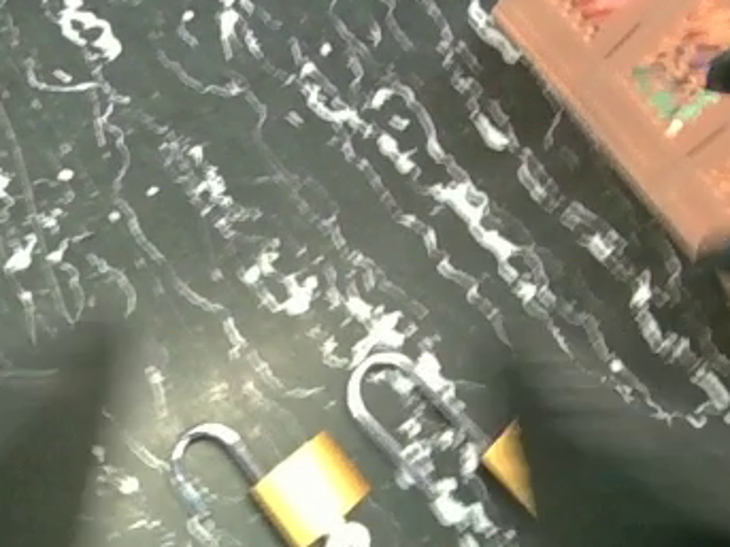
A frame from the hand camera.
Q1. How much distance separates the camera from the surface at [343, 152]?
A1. About 56.7 cm.

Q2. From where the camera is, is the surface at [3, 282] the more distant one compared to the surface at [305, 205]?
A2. No.

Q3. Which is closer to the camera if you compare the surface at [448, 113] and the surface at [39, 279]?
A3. The surface at [39, 279].

